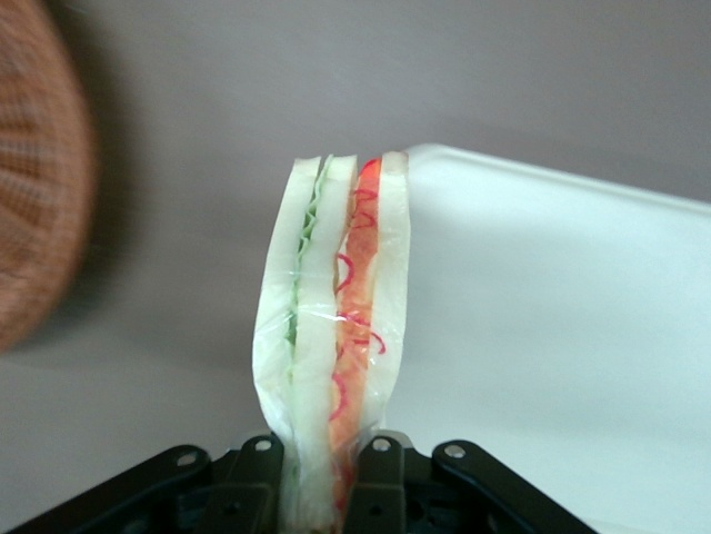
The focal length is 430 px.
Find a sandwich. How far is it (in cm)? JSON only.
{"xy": [334, 335], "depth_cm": 12.5}
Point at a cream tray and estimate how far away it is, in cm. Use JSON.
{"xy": [578, 335], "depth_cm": 29.4}
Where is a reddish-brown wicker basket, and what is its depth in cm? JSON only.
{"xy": [39, 200], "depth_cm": 27.2}
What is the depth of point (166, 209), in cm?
28.5
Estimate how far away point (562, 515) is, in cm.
8.9
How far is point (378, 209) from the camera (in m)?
0.156
